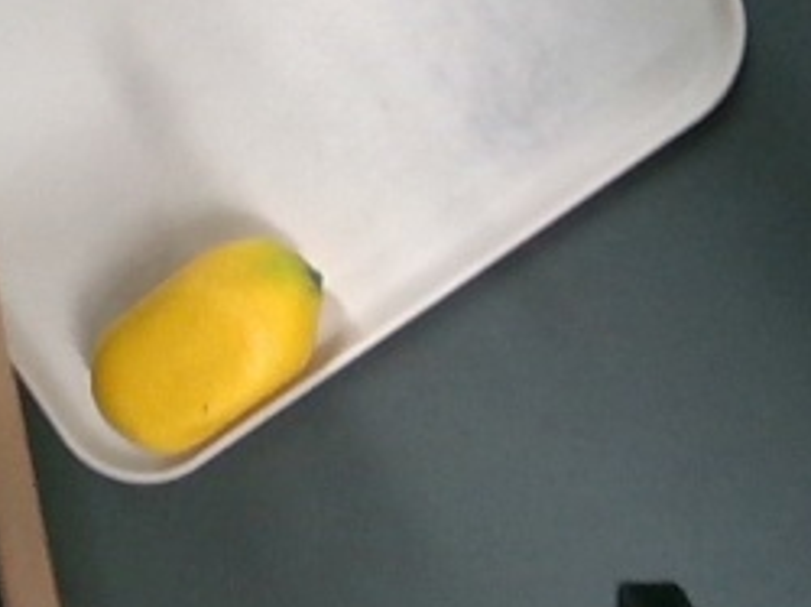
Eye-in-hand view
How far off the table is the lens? 16.4 inches.
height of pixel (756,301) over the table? 0.0 inches.
